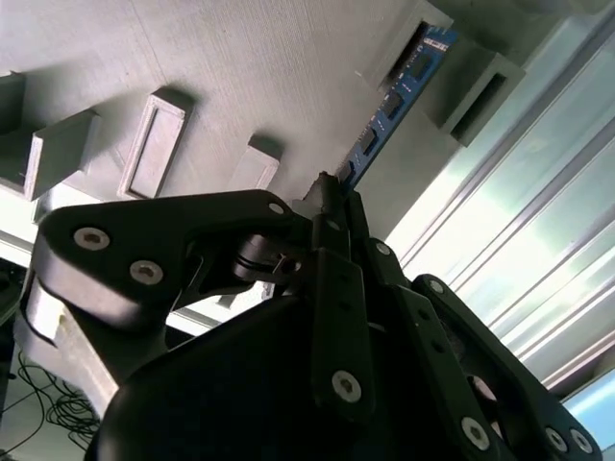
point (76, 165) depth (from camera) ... 18.6 cm
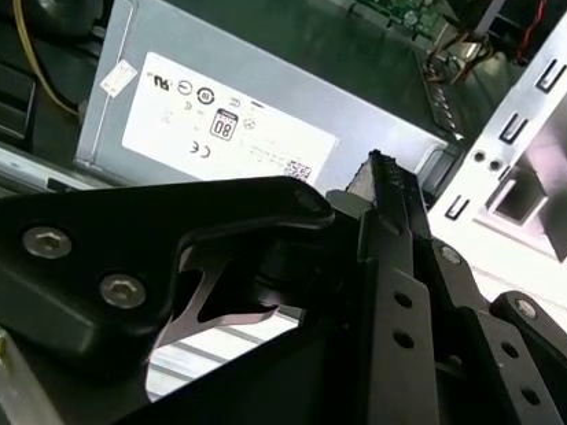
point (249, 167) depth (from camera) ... 22.7 cm
